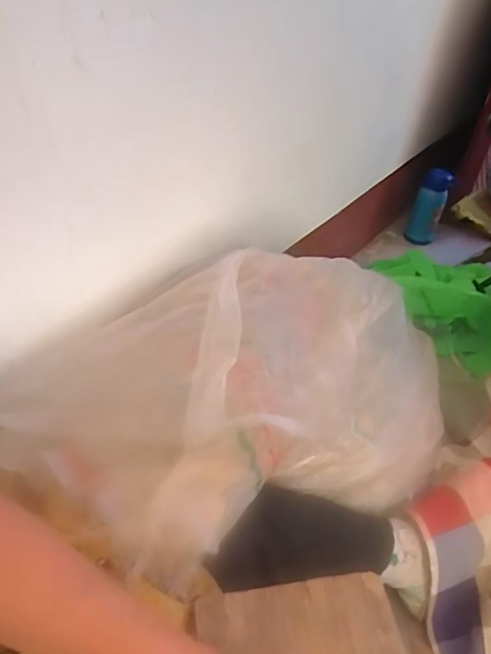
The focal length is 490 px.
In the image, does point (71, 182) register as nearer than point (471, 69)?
Yes

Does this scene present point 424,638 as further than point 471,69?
No

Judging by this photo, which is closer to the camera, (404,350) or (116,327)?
(116,327)

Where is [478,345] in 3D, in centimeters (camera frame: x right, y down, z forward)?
(50.3, 4.1, 105.0)

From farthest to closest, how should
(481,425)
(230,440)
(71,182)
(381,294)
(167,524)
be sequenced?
(481,425)
(381,294)
(71,182)
(230,440)
(167,524)

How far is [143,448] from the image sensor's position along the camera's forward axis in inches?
17.33

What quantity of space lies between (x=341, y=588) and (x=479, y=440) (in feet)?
1.70

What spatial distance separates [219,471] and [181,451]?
38 millimetres

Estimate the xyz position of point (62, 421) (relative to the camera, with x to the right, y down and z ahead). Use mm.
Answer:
(-171, 88, 454)

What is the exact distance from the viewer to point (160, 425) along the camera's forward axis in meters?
0.45

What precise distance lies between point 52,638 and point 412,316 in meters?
0.95

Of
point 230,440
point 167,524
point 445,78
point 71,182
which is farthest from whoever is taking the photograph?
point 445,78

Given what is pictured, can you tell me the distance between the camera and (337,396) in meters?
0.47

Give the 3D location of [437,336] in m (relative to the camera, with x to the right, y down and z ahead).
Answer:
(0.429, 0.020, 1.089)

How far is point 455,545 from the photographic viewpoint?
0.63 meters

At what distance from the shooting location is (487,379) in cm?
86.1

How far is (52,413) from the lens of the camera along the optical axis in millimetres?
459

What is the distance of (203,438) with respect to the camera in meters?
0.44

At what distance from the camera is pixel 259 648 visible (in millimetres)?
372

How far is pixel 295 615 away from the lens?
390mm

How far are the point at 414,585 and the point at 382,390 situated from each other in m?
0.26

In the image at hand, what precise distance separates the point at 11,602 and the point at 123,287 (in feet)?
1.45

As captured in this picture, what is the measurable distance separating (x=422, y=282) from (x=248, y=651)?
824mm
